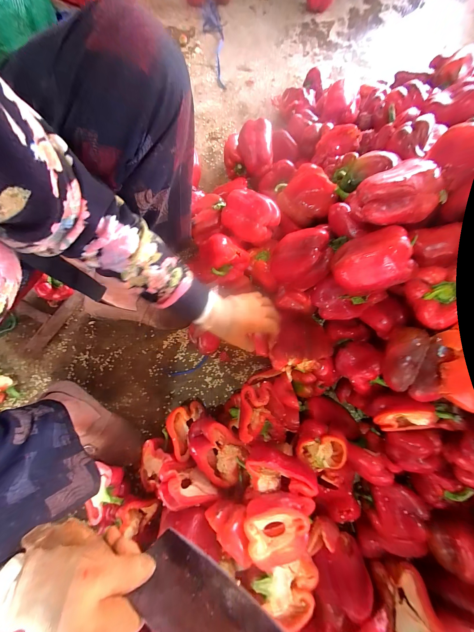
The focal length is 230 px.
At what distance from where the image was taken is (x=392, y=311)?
0.417 m

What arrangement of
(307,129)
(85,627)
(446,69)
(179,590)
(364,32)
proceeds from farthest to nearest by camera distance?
(364,32), (446,69), (307,129), (179,590), (85,627)

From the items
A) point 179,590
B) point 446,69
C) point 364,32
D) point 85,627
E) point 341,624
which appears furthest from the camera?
point 364,32

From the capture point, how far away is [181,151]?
0.996 feet

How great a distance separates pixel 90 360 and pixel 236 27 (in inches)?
48.41

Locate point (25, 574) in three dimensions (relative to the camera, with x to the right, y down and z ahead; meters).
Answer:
(-0.199, 0.243, 0.215)

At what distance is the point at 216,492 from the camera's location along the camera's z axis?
1.361 ft

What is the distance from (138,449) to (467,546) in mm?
608

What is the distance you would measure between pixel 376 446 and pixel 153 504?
46.0 centimetres

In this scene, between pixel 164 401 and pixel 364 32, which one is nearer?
pixel 164 401

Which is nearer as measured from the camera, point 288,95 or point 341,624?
point 341,624

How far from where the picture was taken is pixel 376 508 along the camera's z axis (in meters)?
0.436

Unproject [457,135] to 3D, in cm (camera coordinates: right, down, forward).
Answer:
(34.2, -27.9, 35.4)

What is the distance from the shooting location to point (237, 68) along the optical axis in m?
0.769

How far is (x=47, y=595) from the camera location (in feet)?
0.683

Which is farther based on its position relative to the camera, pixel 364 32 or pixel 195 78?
pixel 364 32

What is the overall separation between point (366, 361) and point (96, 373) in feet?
1.911

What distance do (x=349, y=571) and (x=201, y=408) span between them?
15.09 inches

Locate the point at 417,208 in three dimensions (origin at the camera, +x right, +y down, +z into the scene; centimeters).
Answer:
(26.7, -15.9, 33.7)

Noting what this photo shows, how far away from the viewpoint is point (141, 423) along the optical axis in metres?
0.515

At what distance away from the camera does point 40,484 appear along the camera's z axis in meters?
0.296

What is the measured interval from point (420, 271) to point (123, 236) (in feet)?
1.447

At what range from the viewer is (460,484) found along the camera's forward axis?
412 mm
